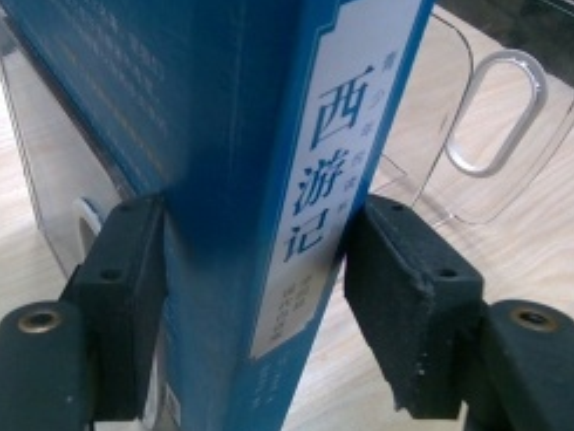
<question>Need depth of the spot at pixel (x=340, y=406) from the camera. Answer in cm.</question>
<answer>Its depth is about 25.2 cm.</answer>
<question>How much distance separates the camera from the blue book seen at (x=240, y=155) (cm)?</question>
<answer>Around 7.4 cm.</answer>
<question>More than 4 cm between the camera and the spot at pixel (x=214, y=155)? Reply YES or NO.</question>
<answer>YES.</answer>
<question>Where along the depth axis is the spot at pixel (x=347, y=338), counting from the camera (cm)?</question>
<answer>27.8 cm, roughly.</answer>
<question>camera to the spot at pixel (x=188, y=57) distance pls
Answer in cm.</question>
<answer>Estimated at 7.4 cm.</answer>
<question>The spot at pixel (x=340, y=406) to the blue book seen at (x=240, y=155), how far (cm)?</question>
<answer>Best guess: 20.6 cm.</answer>
